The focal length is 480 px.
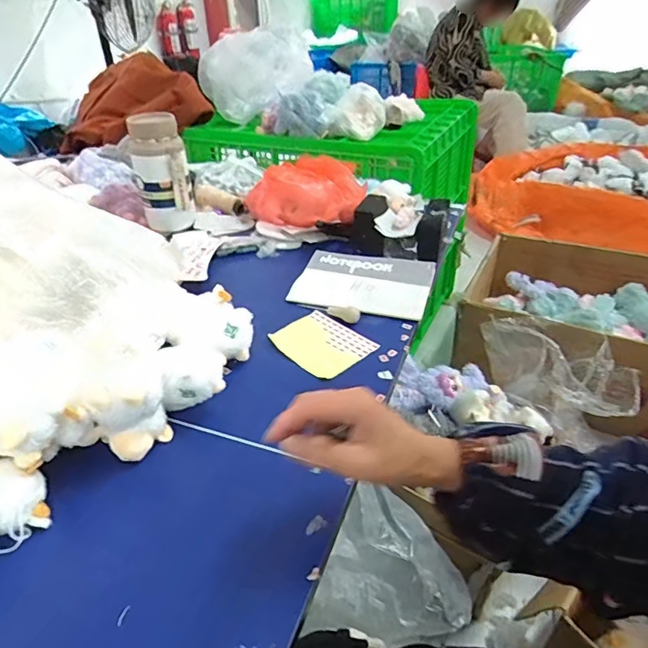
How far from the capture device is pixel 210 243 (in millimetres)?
868

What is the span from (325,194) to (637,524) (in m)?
0.68

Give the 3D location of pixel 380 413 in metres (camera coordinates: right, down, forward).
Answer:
(0.042, 0.066, 0.358)

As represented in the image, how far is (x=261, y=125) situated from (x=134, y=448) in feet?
3.02

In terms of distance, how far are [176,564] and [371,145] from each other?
2.993 feet

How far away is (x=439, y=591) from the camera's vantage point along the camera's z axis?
625 millimetres

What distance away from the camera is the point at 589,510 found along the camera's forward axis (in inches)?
13.83

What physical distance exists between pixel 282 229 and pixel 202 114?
588 mm

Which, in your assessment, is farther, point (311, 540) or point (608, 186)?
point (608, 186)

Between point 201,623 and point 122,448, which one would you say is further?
point 122,448

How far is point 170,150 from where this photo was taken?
84.6cm

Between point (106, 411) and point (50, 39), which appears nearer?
point (106, 411)

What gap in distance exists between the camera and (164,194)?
873 mm

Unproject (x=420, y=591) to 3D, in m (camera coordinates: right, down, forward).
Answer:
(0.126, 0.350, 0.630)

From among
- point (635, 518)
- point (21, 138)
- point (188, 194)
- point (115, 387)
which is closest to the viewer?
point (635, 518)

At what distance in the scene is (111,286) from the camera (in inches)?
18.08

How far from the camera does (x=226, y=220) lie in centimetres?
94.8

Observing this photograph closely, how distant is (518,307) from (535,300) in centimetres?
5.1

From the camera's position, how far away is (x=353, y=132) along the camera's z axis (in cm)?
110.5

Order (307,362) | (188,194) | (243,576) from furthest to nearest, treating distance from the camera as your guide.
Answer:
(188,194), (307,362), (243,576)

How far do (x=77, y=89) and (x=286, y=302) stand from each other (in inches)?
91.74

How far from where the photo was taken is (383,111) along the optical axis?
3.747 feet

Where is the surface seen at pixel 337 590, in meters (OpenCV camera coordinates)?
(0.017, 0.349, 0.630)
